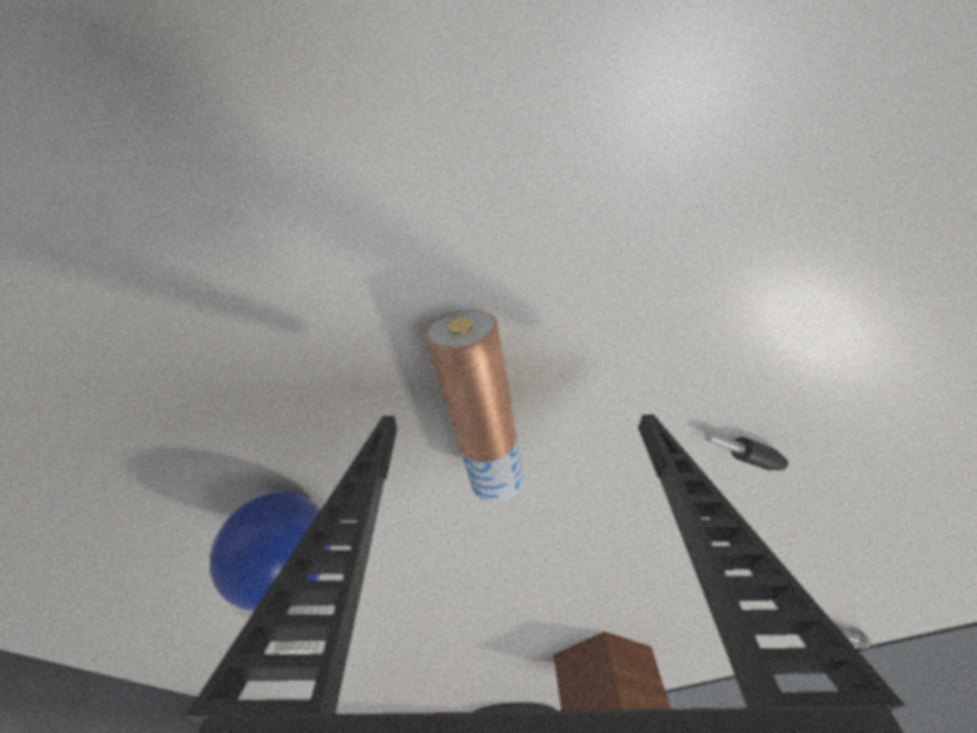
Operator: Should the jaws be shifted right to match up with the bolt at (857,636)? True or false?
Robot: true
Operator: Does the battery at (478,400) appear on the left or right relative to the tool tip?
Robot: left
Operator: Tell me the gap between the fingertips and the plug at (751,452). Report lengths in inches.
Robot: roughly 4.0 inches
Operator: How far are the gripper fingertips from the block at (609,675)? Report lengths in inches.
Robot: roughly 9.6 inches
Operator: lateral offset of the surface at (12,607) from the gripper fingers? Report lengths in inches.
Robot: left by 11.0 inches
